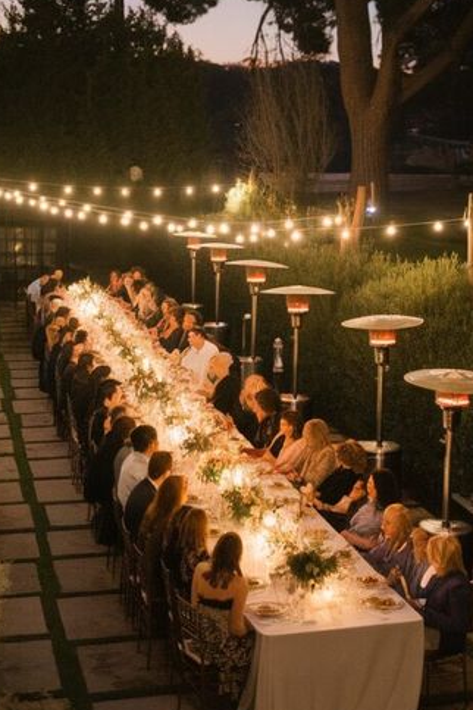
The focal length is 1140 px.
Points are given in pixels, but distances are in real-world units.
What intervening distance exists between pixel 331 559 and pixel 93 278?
18495mm

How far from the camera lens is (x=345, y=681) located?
20.1 feet

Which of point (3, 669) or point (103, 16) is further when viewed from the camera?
point (103, 16)

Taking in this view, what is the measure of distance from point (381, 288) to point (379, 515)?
17.7 ft

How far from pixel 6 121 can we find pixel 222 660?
1904 centimetres

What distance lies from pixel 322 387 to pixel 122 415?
15.6 feet

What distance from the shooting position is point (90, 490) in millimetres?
9090

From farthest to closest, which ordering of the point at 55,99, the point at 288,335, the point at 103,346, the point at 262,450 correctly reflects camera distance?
the point at 55,99 → the point at 288,335 → the point at 103,346 → the point at 262,450

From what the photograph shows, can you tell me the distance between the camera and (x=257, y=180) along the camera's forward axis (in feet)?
82.9

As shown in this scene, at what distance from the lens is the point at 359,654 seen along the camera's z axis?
241 inches

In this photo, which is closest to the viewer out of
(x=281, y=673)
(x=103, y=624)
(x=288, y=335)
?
(x=281, y=673)

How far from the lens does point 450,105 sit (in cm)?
2376

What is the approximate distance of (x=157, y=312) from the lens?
14.9 m

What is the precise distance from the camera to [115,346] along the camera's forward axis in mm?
12490

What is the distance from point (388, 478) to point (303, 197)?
18.9 meters

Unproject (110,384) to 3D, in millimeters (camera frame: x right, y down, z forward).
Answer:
(-1105, 257, 10100)

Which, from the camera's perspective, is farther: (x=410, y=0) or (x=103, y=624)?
(x=410, y=0)

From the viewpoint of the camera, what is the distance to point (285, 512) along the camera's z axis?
782 cm

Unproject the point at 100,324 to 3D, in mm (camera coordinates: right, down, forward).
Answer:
(-1641, -374, 13819)

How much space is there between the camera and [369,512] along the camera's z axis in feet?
25.8

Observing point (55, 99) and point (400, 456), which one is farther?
point (55, 99)

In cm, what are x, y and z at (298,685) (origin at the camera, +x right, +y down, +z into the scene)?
(33, 172, 607)

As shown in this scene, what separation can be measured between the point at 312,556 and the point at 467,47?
1667 centimetres
